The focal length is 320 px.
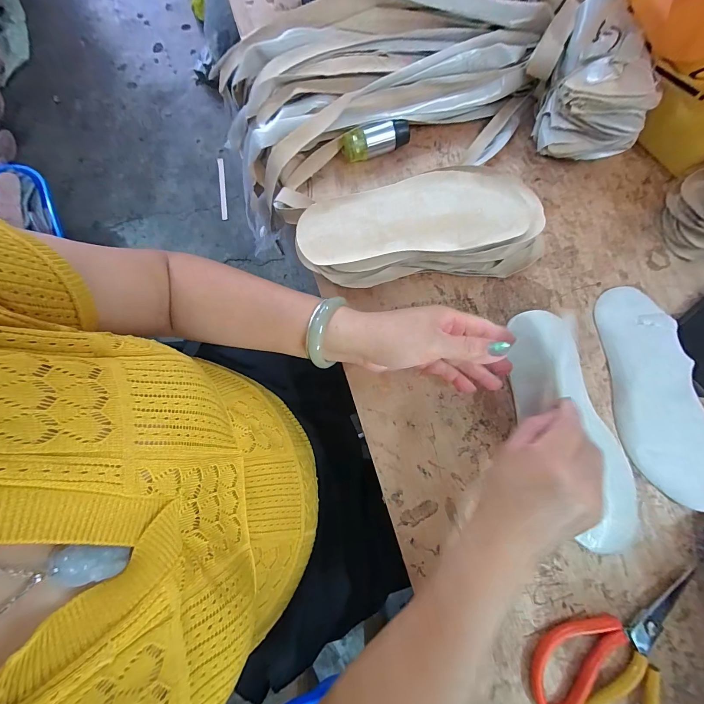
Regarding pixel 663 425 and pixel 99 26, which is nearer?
pixel 663 425

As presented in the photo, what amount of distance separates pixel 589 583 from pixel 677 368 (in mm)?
238

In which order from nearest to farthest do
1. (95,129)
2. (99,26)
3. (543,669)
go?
(543,669) < (95,129) < (99,26)

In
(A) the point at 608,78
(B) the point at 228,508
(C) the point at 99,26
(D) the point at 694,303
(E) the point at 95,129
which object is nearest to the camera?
(B) the point at 228,508

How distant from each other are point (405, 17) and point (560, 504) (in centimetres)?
53.8

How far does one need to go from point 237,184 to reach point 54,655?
1363 mm

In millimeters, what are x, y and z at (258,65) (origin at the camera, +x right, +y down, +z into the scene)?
(-119, -365, 408)

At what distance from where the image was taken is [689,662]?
0.303 m

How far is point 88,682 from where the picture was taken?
14.7cm

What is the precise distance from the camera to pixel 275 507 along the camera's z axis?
304 millimetres

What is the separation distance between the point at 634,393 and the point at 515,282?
0.565 feet

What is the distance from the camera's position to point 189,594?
0.186m

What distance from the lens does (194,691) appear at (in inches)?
6.82

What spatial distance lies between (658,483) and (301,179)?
51.7 centimetres

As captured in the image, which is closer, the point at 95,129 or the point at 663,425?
the point at 663,425

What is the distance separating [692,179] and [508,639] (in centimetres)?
52.9

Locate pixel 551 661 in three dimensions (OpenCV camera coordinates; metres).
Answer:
(0.184, 0.286, 0.299)

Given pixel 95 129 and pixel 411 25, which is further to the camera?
pixel 95 129

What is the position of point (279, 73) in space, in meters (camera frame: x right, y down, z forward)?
(-0.087, -0.332, 0.381)

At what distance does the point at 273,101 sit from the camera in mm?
384

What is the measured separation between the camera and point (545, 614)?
30.7 cm

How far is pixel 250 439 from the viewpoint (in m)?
0.309

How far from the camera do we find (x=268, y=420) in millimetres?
340
